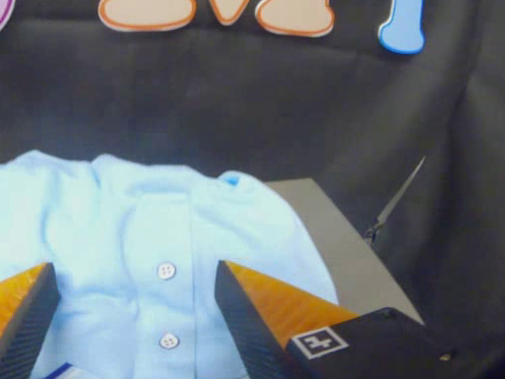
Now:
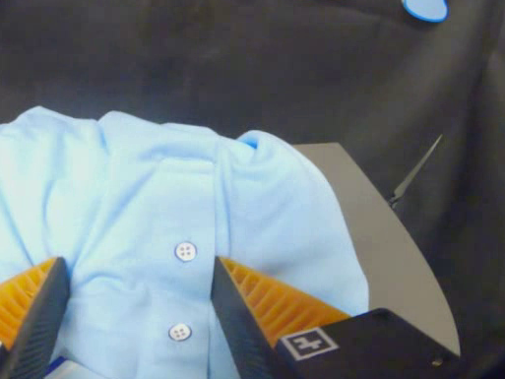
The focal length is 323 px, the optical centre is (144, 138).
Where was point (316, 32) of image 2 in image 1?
[294, 72]
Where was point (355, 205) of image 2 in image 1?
[327, 238]
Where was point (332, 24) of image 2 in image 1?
[309, 63]
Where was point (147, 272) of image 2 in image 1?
[135, 294]
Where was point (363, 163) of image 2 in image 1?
[338, 197]
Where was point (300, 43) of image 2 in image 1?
[279, 83]
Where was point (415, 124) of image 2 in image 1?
[395, 152]
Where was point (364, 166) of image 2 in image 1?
[338, 200]
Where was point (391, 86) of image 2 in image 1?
[369, 118]
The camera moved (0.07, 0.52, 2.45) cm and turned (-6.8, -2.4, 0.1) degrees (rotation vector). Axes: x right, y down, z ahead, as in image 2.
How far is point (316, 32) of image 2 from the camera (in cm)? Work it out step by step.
Same point in image 1: (294, 72)
Lens distortion: too large to triangulate
Depth ≈ 36.2 cm
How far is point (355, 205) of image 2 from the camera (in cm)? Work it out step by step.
Same point in image 1: (327, 238)
Lens distortion: too large to triangulate
Depth ≈ 18.7 cm
